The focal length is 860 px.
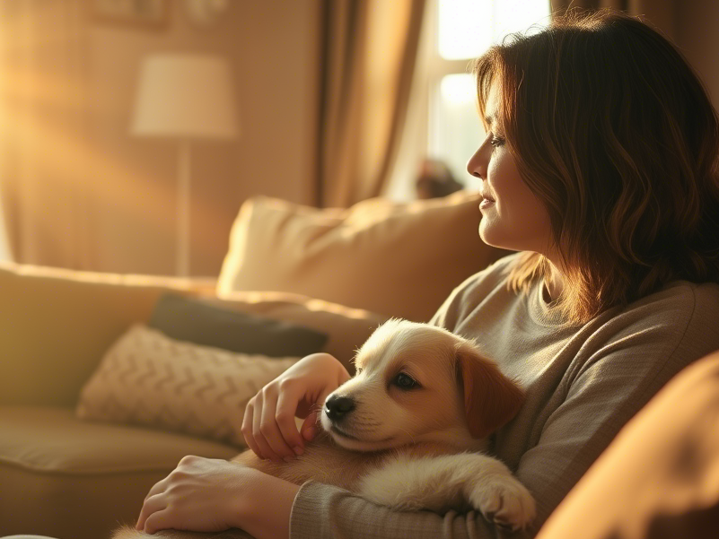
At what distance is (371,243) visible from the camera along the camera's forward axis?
2.41 m

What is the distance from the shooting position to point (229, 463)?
121 cm

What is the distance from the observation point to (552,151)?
1219 millimetres

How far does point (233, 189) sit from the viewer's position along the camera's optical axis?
5.31 m

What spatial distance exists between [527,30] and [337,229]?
1.29 m

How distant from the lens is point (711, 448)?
0.59 metres

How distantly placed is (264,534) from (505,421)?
1.14 ft

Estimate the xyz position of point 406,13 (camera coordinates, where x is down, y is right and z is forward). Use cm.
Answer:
(-127, 23, 428)

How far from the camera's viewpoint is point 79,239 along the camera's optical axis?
435cm

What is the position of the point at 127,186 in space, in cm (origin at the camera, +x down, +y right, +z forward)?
(-46, -129, 473)

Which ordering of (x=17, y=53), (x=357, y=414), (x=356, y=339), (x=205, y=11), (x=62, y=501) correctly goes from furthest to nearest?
(x=205, y=11) → (x=17, y=53) → (x=356, y=339) → (x=62, y=501) → (x=357, y=414)

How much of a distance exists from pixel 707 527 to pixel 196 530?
72cm

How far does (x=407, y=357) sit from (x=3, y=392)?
1584mm

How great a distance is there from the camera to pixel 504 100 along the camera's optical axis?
1.27 m

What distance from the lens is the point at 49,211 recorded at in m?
4.24

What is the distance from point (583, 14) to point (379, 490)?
2.76 feet

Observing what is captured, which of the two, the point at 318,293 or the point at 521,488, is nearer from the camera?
the point at 521,488

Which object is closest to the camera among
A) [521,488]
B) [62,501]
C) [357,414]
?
[521,488]

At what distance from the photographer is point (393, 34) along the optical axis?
4350 millimetres

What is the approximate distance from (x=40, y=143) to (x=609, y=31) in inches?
141

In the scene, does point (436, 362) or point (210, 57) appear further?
point (210, 57)

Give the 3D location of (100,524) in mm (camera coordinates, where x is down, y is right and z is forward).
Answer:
(531, -539, 1790)

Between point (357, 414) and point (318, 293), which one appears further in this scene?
point (318, 293)
